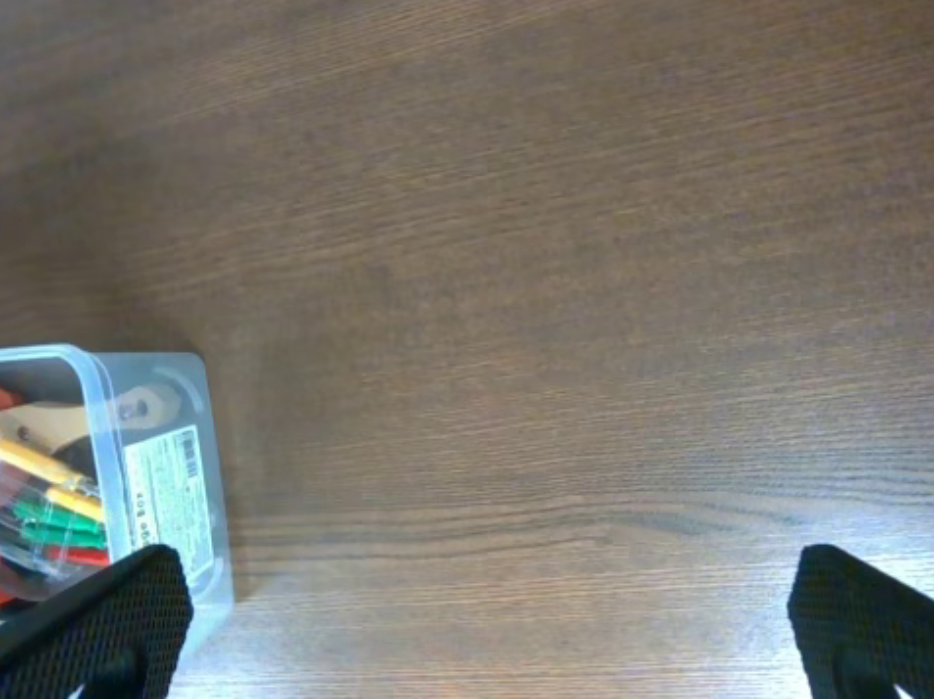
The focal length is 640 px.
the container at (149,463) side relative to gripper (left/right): left
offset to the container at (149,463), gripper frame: left by 16.5 cm / down by 11.2 cm / forward by 18.7 cm
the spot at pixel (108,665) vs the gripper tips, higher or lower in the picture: lower
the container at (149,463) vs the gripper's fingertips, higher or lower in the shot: higher
